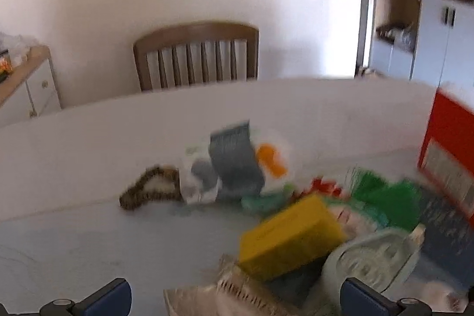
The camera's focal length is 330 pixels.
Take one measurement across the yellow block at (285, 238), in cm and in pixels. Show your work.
Actual size ≈ 4.4 cm
Edges: (273, 217), (301, 265)
Size in the image = √((301 - 273)² + (265 - 217)²) = 56 px
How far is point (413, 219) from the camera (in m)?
0.282
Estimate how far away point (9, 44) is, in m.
0.883
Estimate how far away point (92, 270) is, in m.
0.268
